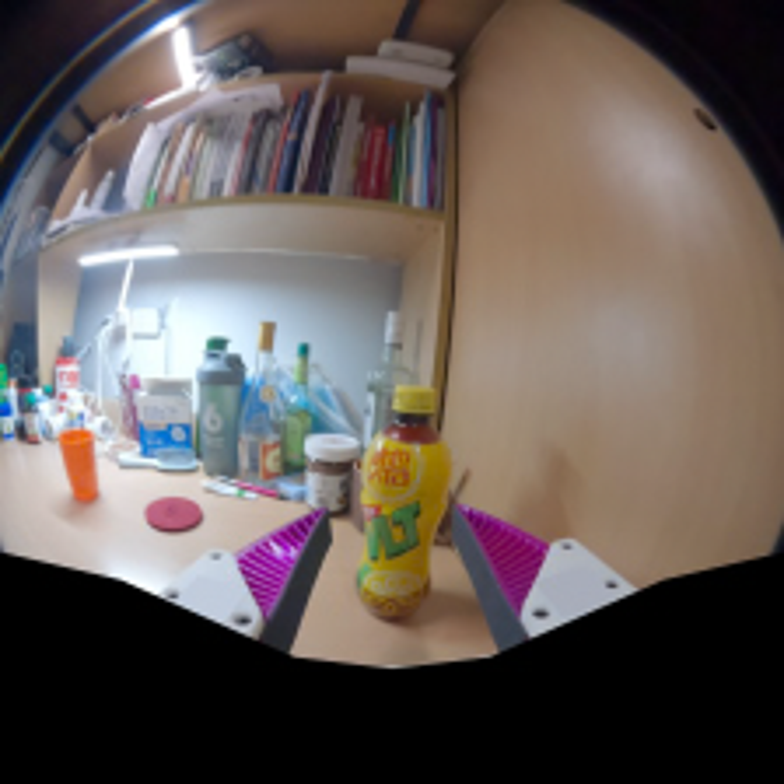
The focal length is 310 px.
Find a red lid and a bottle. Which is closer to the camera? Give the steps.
Red lid: at (166, 512), depth ≈ 30.0 cm
Bottle: at (407, 467), depth ≈ 20.6 cm
Compare the depths: 20.6 < 30.0
Closer to the camera: bottle
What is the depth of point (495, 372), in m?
0.32
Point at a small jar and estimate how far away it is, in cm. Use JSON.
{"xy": [330, 456], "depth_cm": 40.5}
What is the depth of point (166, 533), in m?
0.26
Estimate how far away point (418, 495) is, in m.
0.21
